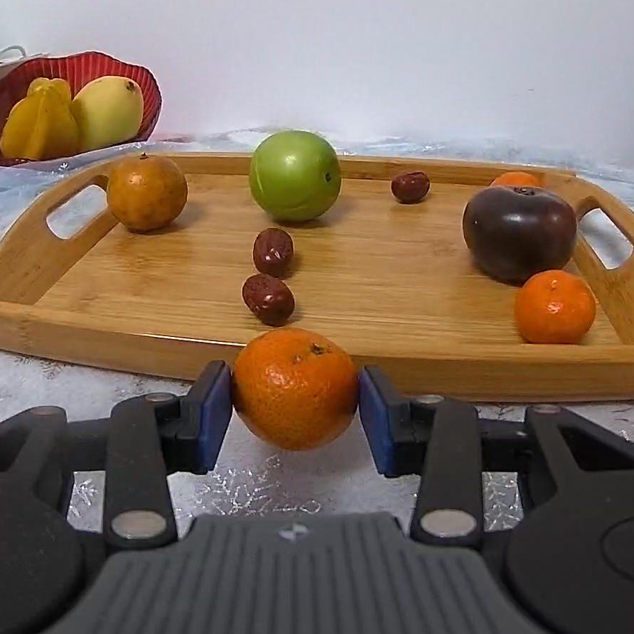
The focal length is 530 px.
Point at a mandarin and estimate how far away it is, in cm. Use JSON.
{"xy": [294, 389], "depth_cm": 13.1}
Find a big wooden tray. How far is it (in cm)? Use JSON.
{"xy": [160, 281], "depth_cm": 28.2}
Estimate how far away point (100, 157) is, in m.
0.470
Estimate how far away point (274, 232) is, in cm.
29.2
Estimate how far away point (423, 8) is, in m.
0.638
